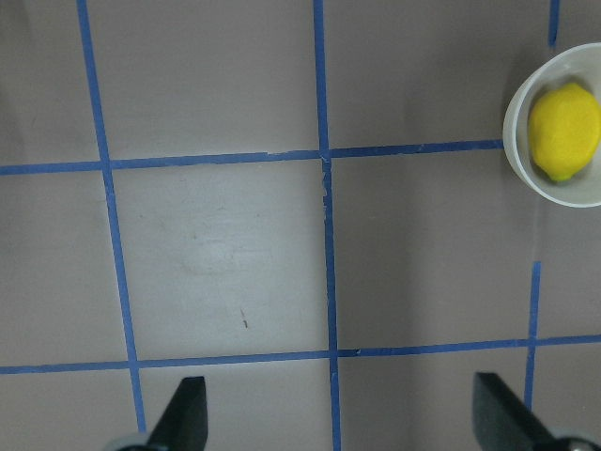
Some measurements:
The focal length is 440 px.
Left/right offset of the bowl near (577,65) with respect to the end effector?
A) right 0.26 metres
B) left 0.26 metres
A

how far is the bowl off the gripper line vertically in the hand cam
A) down 0.19 metres
B) up 0.19 metres
B

What is the depth value of the bowl?
A) 0.13 metres
B) 0.29 metres
C) 0.19 metres
D) 0.43 metres
D

